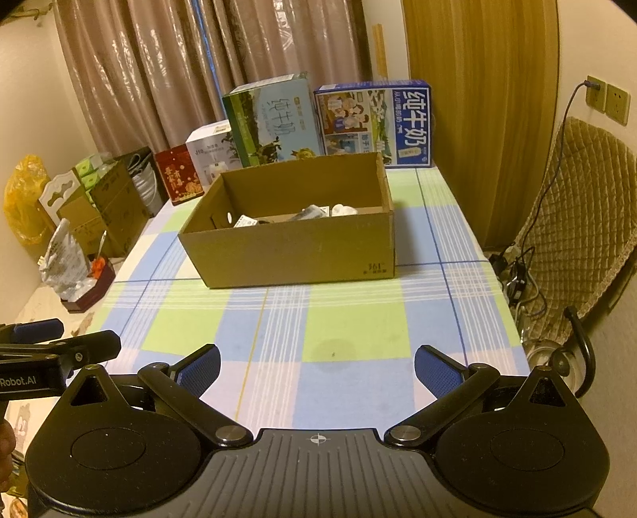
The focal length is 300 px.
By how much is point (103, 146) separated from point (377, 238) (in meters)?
2.12

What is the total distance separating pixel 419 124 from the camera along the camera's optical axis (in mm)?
636

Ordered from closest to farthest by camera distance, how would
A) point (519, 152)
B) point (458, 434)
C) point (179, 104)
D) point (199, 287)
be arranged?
point (458, 434), point (199, 287), point (519, 152), point (179, 104)

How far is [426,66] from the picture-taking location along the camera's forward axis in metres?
0.60

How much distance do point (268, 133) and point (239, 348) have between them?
1.671 feet

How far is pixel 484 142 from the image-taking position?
2.430 feet

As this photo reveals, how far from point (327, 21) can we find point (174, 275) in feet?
4.70

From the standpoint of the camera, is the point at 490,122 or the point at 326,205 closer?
the point at 326,205

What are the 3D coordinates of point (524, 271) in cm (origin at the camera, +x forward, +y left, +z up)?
(70.5, -58.5, 1.1)

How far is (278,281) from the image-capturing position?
50.0 cm

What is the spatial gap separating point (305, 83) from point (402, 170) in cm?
33.1

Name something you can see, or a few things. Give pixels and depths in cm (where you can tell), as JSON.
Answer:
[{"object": "open brown cardboard box", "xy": [295, 251], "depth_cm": 44.5}, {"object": "grey packet", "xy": [309, 213]}, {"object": "white packet", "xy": [244, 221]}]

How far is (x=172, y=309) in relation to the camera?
50.8cm

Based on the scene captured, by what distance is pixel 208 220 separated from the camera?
1.745ft

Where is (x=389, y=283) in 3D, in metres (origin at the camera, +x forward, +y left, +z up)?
(0.473, -0.113, -0.013)

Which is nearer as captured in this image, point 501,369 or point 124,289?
point 501,369

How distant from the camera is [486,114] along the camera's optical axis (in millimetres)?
676

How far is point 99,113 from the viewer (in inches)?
54.17
